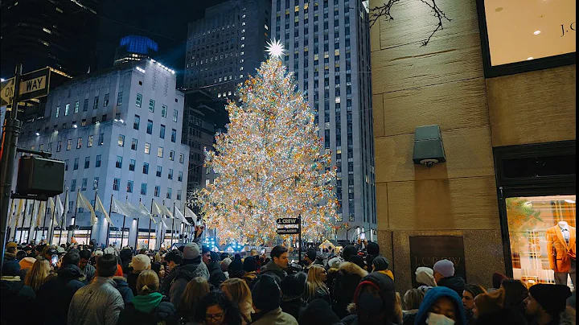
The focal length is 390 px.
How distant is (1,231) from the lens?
4.14 m

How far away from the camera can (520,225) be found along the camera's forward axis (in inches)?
310

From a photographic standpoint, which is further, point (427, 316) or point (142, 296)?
point (142, 296)

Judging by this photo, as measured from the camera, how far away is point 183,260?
6500 millimetres

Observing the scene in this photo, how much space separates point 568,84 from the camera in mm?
7488

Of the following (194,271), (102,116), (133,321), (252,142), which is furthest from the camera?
(102,116)

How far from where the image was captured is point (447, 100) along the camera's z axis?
8.48 m

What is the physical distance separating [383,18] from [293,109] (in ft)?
54.7

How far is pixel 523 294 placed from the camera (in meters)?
4.56

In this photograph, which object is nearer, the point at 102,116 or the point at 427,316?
the point at 427,316

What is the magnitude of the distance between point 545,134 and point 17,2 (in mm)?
9494

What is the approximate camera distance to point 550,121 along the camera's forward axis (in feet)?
24.6

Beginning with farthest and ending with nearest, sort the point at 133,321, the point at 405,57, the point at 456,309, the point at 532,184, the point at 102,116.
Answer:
the point at 102,116 → the point at 405,57 → the point at 532,184 → the point at 133,321 → the point at 456,309

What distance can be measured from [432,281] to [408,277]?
2.24 m

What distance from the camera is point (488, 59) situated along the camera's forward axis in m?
8.28

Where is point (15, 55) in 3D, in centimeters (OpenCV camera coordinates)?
(-336, -132, 479)

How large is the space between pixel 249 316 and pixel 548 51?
757cm

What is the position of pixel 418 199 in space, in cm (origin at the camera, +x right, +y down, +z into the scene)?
(275, 78, 830)

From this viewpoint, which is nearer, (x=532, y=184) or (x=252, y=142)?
(x=532, y=184)

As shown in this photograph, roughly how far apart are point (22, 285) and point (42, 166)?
1699 millimetres

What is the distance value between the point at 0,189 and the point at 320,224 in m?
25.0

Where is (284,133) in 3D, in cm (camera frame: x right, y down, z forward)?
(-34, -188, 2502)

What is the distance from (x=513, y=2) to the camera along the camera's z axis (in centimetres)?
827
